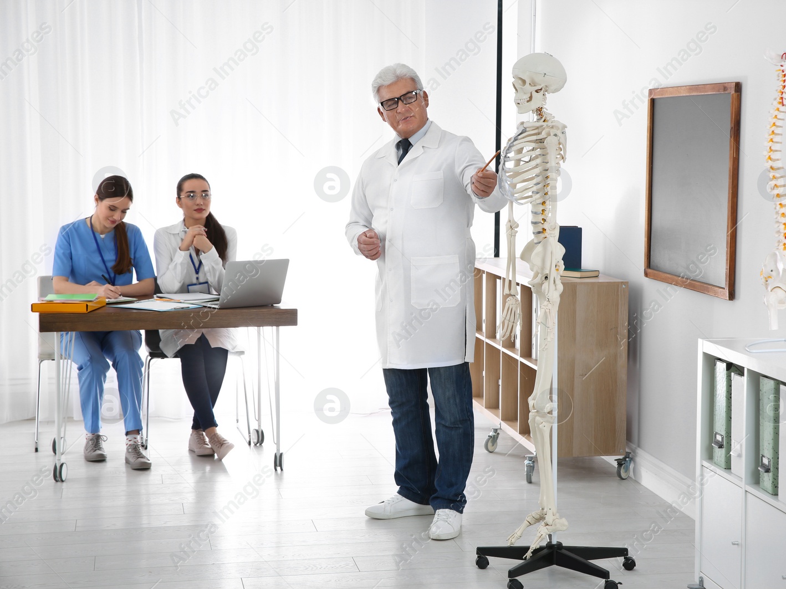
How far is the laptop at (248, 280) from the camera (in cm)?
344.3
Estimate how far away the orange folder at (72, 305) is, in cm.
329.5
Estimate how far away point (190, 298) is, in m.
3.672
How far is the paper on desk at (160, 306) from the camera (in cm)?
343.6
